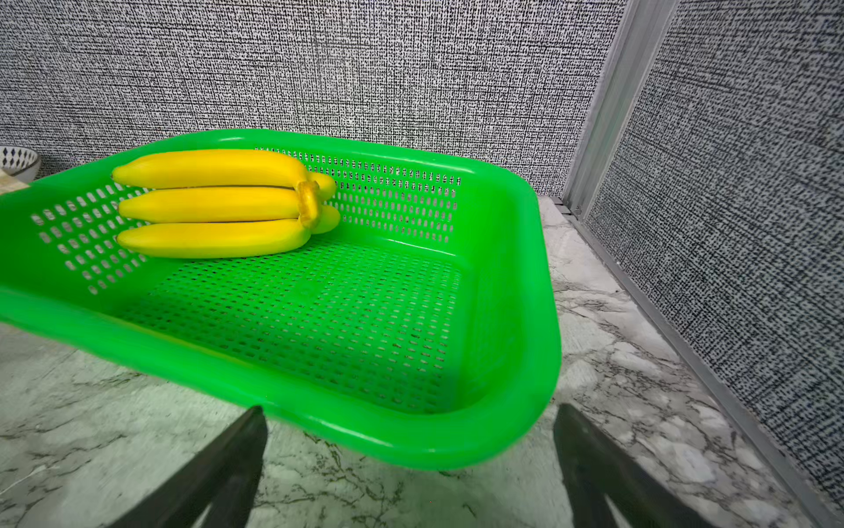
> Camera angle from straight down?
53°
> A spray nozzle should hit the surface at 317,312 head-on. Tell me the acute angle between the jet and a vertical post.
1°
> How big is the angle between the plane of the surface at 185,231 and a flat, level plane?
40°
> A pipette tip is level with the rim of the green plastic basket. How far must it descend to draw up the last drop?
10.0 centimeters
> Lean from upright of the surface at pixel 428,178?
1°
